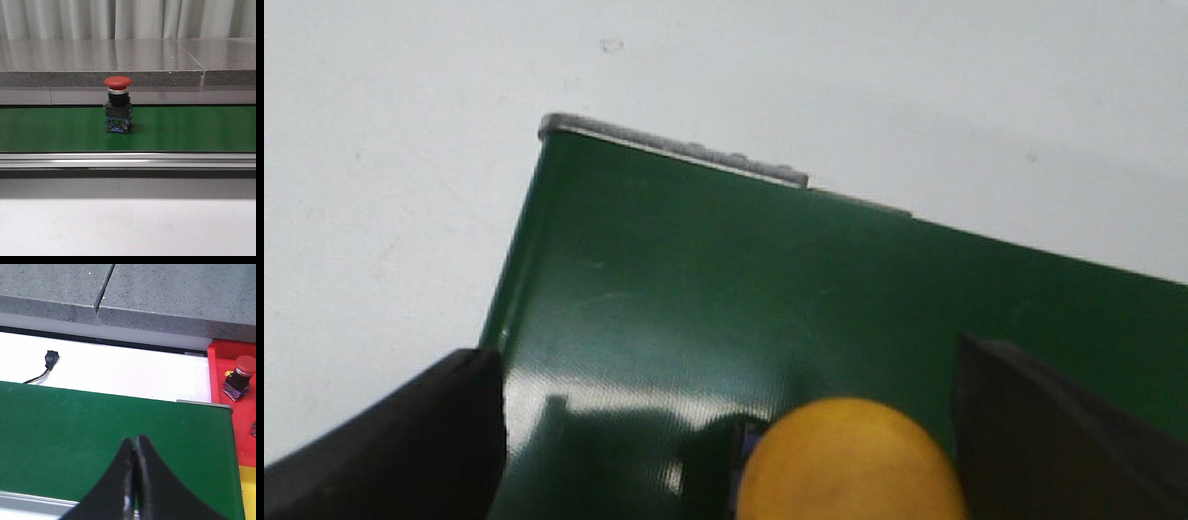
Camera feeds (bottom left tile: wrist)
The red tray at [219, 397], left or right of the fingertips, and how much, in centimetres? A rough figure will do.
Right by 15 centimetres
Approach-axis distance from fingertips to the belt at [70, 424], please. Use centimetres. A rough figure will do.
20 centimetres
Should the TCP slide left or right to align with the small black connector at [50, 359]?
Left
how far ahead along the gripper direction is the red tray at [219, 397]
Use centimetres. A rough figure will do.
33 centimetres
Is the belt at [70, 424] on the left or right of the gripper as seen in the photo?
Left
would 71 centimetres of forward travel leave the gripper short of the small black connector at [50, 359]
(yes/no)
No
